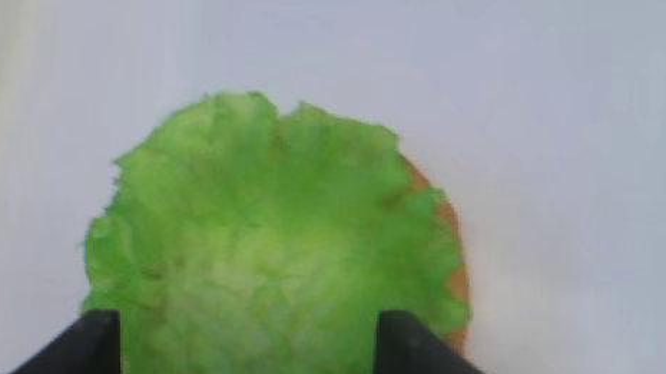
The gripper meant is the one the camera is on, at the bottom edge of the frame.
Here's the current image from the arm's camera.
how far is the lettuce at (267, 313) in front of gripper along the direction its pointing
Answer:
1.2in
